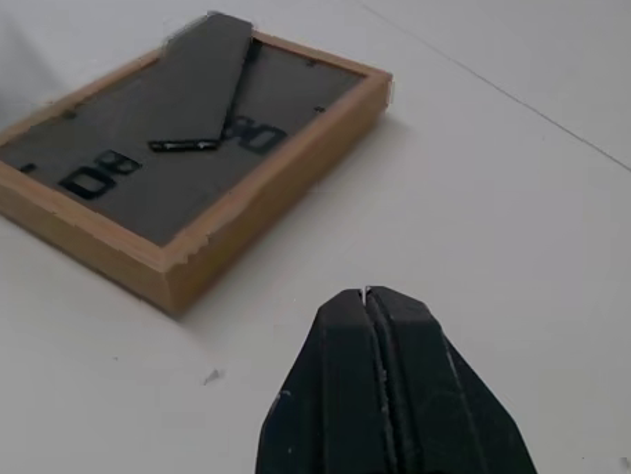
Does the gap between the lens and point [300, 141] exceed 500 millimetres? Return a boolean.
false
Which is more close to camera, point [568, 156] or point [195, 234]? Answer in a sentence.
It looks like point [195, 234] is nearer.
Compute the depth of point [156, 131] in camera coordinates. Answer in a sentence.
It's roughly 236 millimetres from the lens.
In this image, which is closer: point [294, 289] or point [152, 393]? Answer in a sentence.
Pretty sure it's point [152, 393].
